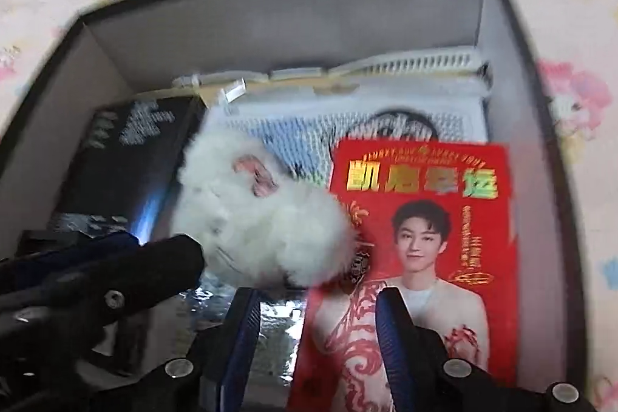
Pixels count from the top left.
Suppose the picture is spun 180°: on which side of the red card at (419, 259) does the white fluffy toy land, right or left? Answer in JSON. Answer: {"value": "right"}
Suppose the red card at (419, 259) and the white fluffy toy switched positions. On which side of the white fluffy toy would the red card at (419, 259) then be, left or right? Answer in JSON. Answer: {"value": "left"}
